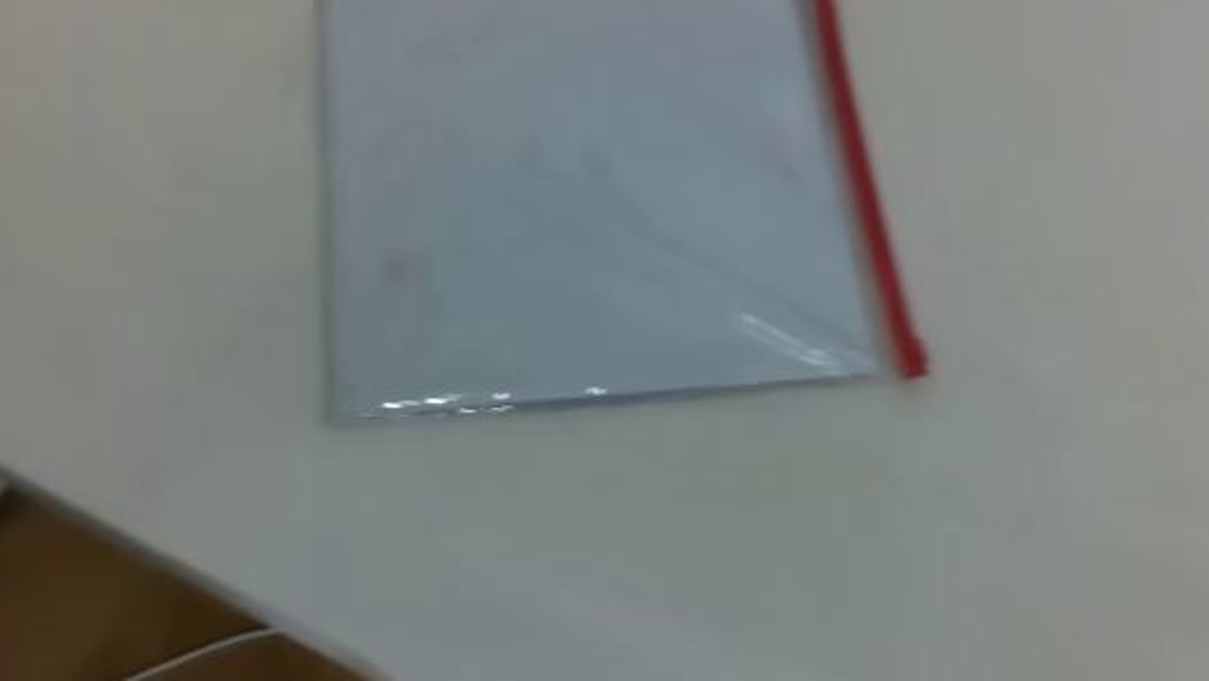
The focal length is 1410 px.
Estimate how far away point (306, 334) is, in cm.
56.0
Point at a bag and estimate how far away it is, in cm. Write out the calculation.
Pixel: (566, 144)
Endpoints: (321, 146), (861, 133)
Apparent span = sqrt((861 - 321)^2 + (146 - 133)^2) = 540 px
Physical span: about 23.4 cm
Depth = focal length * physical span / apparent span = 1410 * 23.4 / 540 = 61.1 cm
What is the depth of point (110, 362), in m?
0.550
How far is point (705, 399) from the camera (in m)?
0.554
